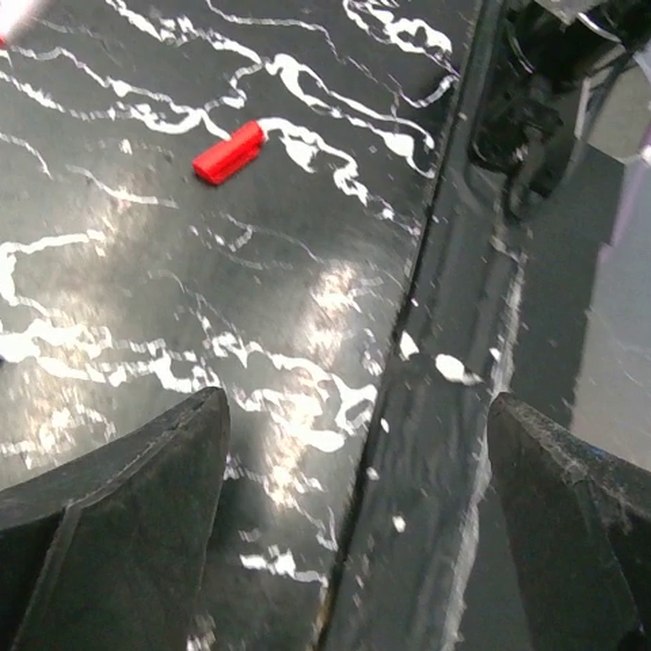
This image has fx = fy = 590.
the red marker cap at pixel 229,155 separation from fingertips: 20.3 cm
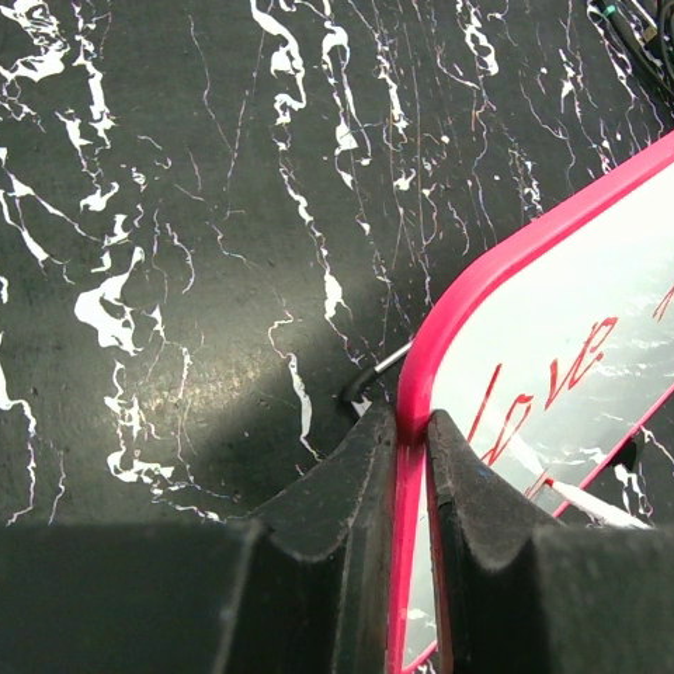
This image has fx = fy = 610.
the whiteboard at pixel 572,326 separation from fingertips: 6.5 cm
